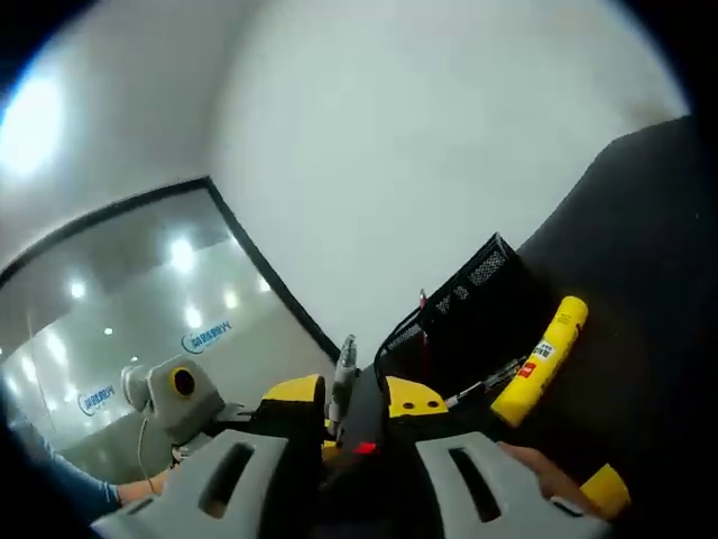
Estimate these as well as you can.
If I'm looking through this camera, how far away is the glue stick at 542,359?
The camera is 12.2 cm from the glue stick at 542,359.
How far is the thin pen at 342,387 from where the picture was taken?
I'd estimate 11.1 cm.
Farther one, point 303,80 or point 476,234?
Point 303,80 is deeper.
